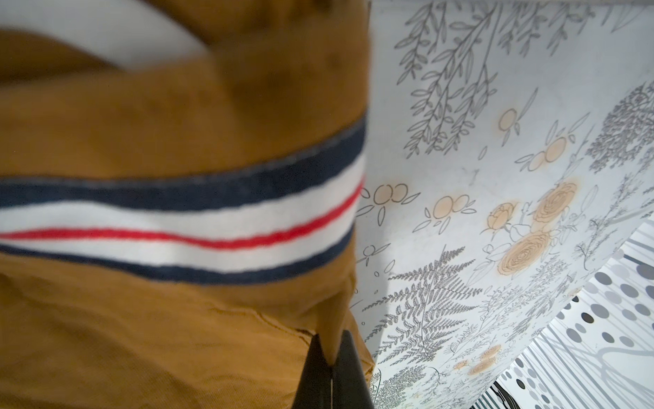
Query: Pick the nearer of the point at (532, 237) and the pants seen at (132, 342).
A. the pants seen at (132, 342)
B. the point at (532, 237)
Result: A.
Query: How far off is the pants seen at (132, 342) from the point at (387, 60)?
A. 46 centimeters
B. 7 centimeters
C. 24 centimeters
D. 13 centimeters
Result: D.
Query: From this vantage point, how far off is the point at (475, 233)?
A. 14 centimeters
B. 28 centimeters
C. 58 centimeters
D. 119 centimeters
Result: A.
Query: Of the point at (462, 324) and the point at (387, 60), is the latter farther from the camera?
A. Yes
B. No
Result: B.
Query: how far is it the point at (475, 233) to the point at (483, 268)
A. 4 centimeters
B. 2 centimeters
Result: A.
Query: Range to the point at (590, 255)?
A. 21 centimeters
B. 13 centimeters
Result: A.
